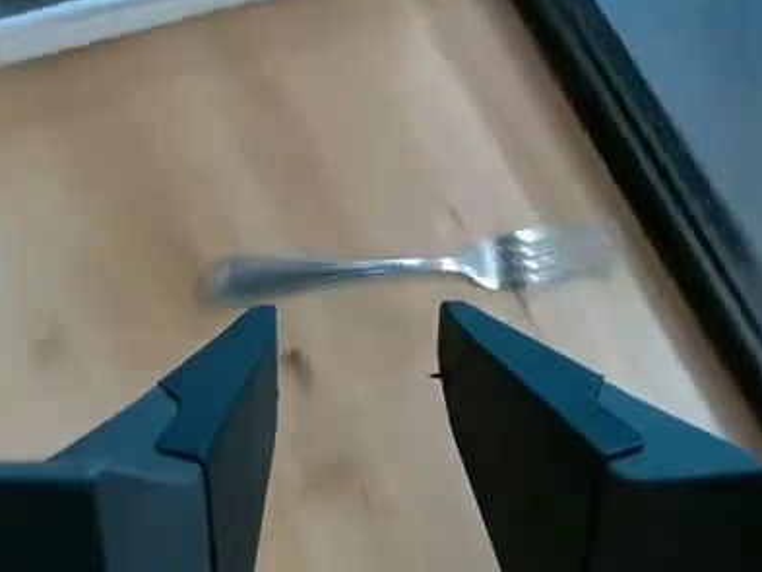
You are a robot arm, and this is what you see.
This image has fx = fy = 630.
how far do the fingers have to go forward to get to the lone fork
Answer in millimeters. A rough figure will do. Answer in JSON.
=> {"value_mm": 176}
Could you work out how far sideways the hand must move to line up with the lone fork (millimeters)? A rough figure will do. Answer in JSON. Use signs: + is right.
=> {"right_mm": 35}
